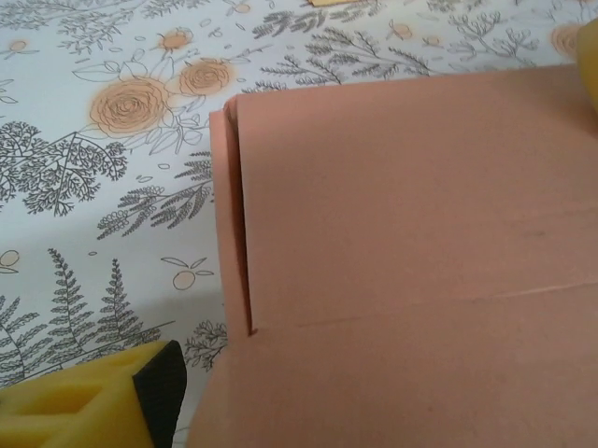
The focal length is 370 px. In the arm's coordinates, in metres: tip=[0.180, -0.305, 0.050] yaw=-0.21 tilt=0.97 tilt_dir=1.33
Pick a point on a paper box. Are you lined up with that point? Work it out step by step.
Paper box: pixel (407, 223)
Going straight down, the gripper lands at: (304, 376)
Offset right in the picture: about 0.028 m
Offset up in the picture: about 0.033 m
Picture right, in the arm's axes = (cos(yaw), sin(yaw)) = (cos(-0.21), sin(-0.21)) = (0.978, -0.208)
Picture up, in the arm's axes = (-sin(yaw), cos(yaw)) = (0.208, 0.978)
Move = offset right * picture right + offset up * picture up = 0.028 * (0.978, -0.208) + 0.033 * (0.208, 0.978) = (0.034, 0.026) m
Target = tip + move = (0.180, -0.305) + (0.034, 0.026) = (0.214, -0.279) m
Length of the move = sqrt(0.034^2 + 0.026^2) = 0.043 m
Lined up (within 0.02 m)? 0.043 >= 0.02, so no
